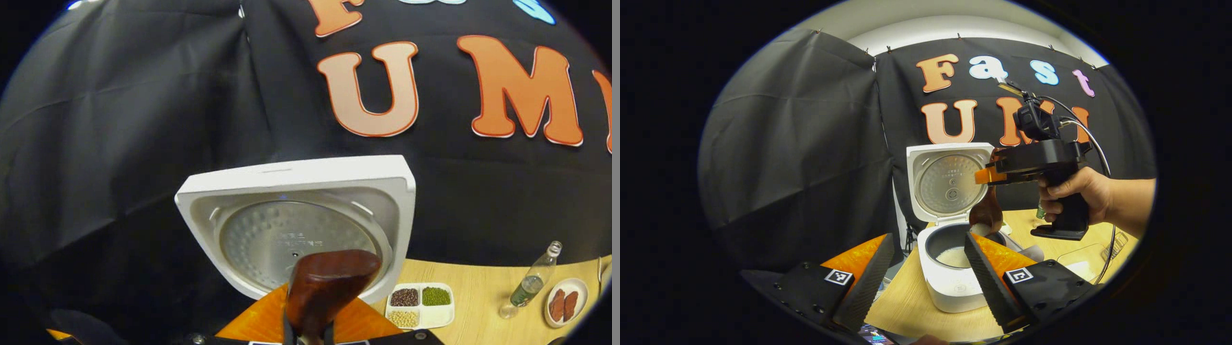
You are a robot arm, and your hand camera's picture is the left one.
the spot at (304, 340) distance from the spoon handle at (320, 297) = 4.7 centimeters
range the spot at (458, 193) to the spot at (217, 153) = 79.7 centimeters
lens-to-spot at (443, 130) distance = 47.8 centimeters
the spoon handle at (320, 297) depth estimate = 7.0 centimeters
